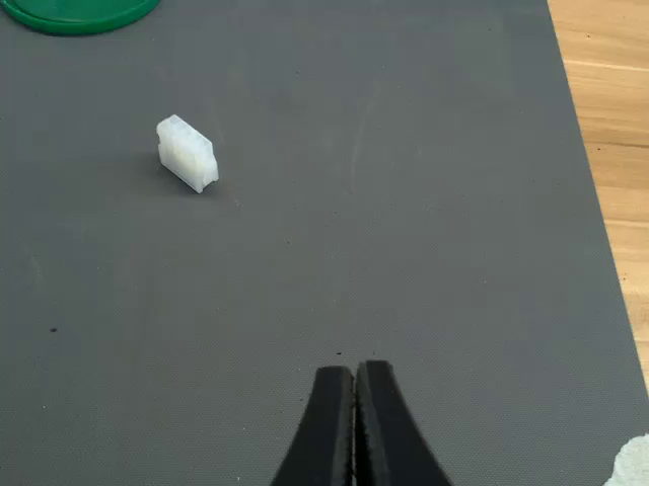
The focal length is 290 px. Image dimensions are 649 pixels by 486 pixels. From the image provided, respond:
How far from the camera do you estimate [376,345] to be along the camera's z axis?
18.1 centimetres

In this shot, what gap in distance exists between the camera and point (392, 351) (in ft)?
0.589
